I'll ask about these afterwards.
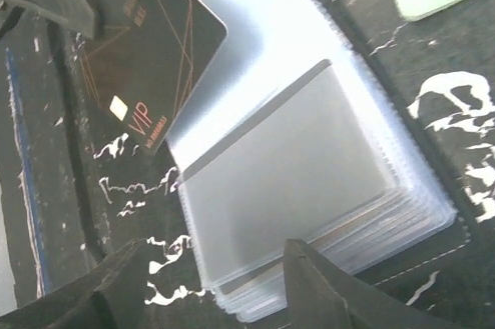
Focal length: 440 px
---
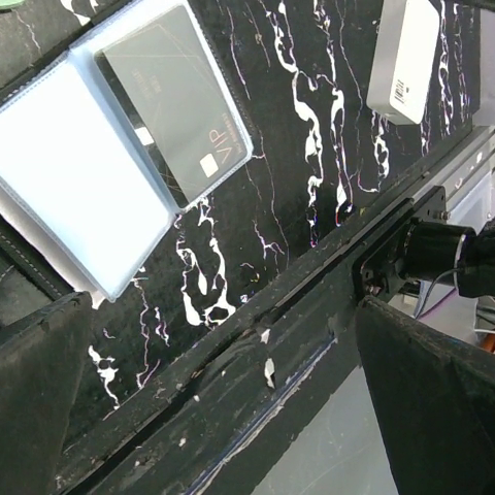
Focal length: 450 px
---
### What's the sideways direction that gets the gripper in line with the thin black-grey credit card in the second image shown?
Left

